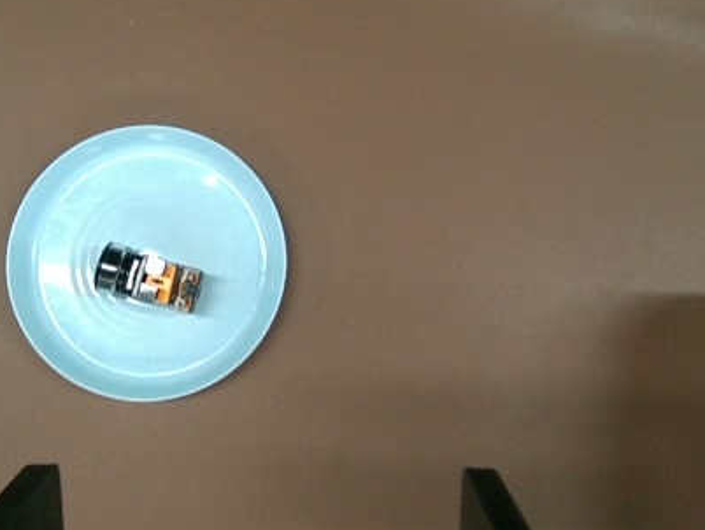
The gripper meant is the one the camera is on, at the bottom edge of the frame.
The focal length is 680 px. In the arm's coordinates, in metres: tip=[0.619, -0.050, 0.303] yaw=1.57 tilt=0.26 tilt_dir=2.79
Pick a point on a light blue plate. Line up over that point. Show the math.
Light blue plate: pixel (163, 192)
Spot straight below the gripper: (251, 407)
Offset right in the image ≈ -0.060 m
Offset up in the image ≈ 0.149 m
Image right, in the arm's axes = (cos(yaw), sin(yaw)) = (cos(1.57), sin(1.57)) = (0.001, 1.000)
Image up, in the arm's axes = (-sin(yaw), cos(yaw)) = (-1.000, 0.001)
Move = offset right · image right + offset up · image up = -0.060 · (0.001, 1.000) + 0.149 · (-1.000, 0.001) = (-0.149, -0.060) m
New position = tip + move = (0.619, -0.050) + (-0.149, -0.060) = (0.470, -0.110) m
Distance to move = √((-0.149)² + (-0.060)²) = 0.161 m
Already lined up (within 0.02 m)? 0.161 ≥ 0.02, so no
